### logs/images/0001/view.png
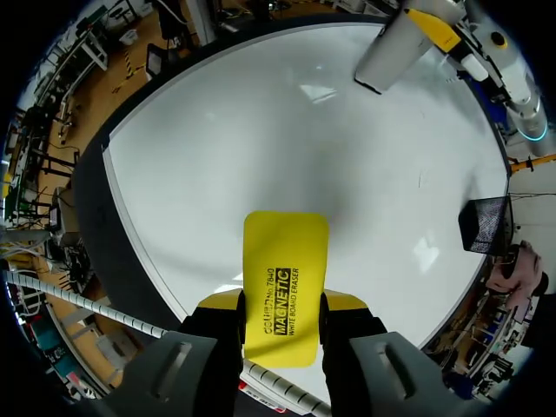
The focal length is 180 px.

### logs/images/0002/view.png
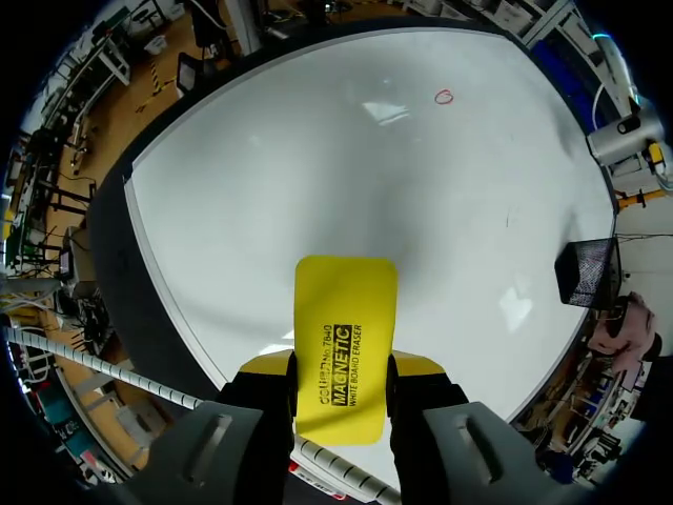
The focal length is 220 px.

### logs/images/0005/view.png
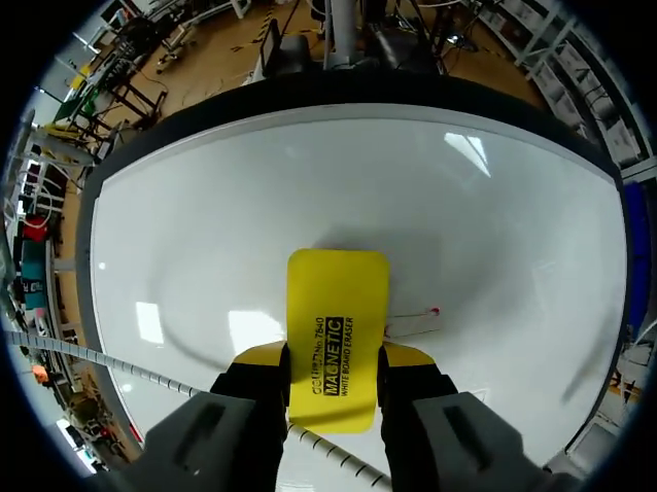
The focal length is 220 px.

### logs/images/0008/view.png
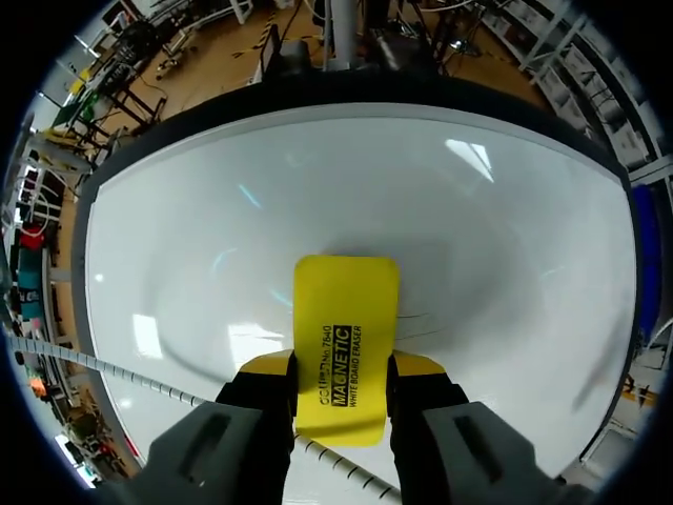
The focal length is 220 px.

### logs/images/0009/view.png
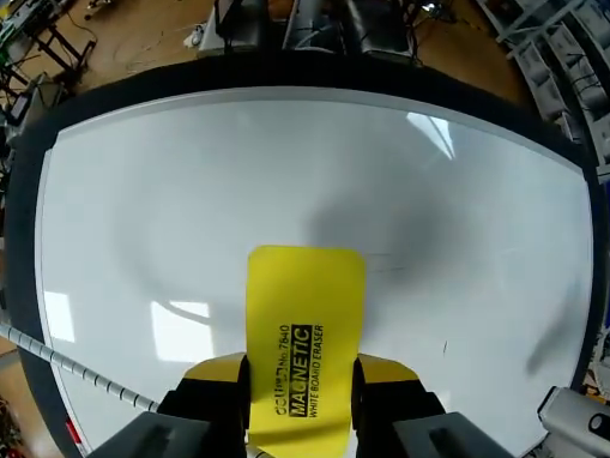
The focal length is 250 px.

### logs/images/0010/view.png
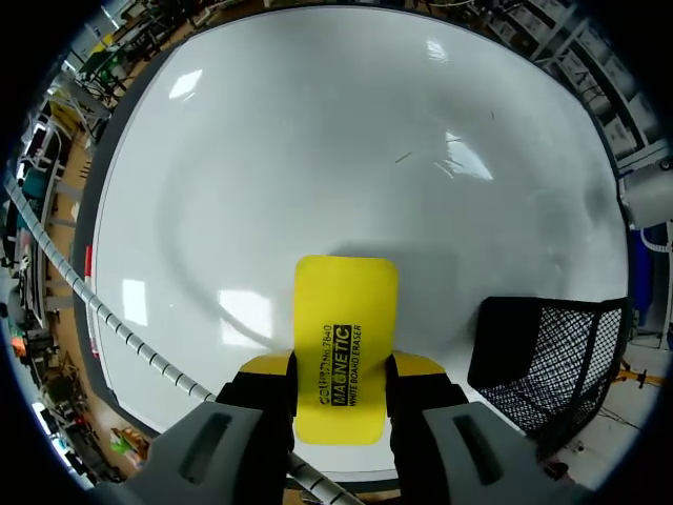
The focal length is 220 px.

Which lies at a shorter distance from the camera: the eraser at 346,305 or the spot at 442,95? the eraser at 346,305
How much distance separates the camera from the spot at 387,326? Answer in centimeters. ~9.2 cm
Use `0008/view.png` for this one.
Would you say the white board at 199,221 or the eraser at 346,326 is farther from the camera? the white board
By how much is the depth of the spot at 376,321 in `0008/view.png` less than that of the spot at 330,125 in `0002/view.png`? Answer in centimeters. 9.3 cm
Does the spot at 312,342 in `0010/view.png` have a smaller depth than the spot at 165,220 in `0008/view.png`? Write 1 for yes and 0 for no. 1
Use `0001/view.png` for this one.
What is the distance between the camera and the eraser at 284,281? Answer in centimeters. ~9.8 cm
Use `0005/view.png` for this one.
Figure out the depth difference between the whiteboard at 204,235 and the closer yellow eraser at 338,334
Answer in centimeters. ~5.2 cm
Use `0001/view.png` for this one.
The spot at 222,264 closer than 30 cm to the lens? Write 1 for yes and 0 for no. 1
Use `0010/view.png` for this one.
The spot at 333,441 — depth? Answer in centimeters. ~8.4 cm
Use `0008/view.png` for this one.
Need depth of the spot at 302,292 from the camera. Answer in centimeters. ~9.2 cm
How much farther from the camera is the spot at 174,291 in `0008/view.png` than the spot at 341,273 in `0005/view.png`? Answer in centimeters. 4.0 cm
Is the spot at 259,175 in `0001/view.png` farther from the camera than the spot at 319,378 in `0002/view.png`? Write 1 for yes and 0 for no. 1
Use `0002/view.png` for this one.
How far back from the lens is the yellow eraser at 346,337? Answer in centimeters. ~9.0 cm
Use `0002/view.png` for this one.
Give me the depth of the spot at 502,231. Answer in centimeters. ~19.0 cm
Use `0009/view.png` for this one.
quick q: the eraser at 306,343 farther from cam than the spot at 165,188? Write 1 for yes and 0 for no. 0
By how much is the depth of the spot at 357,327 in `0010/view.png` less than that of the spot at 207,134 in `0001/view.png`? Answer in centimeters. 8.6 cm
